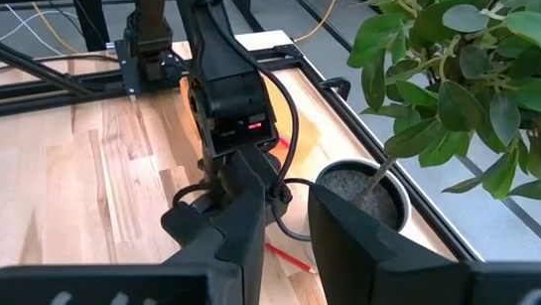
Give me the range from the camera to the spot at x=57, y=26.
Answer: 225 centimeters.
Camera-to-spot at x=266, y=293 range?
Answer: 46 centimeters.
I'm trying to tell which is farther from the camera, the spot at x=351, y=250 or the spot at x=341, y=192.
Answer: The spot at x=341, y=192.
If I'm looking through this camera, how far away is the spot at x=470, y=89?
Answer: 21 centimeters.
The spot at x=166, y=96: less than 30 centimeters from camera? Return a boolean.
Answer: False
